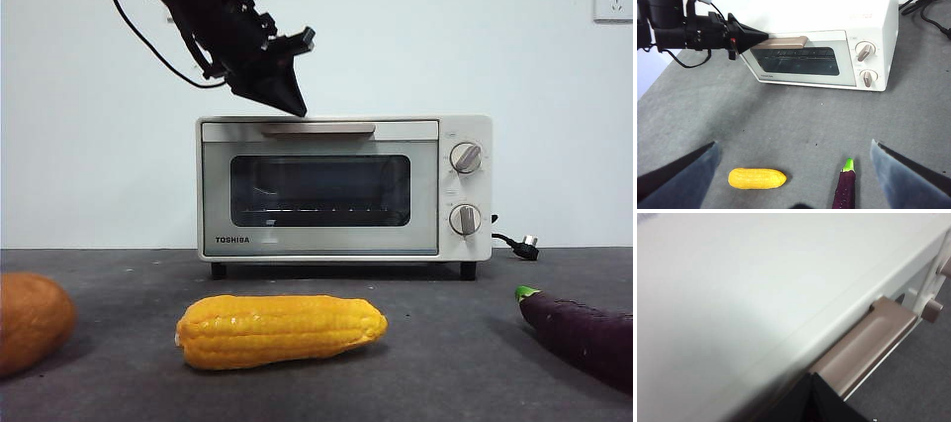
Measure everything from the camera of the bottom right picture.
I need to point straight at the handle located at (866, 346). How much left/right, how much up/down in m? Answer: 0.032 to the right, then 0.005 up
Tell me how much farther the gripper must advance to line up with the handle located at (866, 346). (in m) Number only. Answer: 0.041
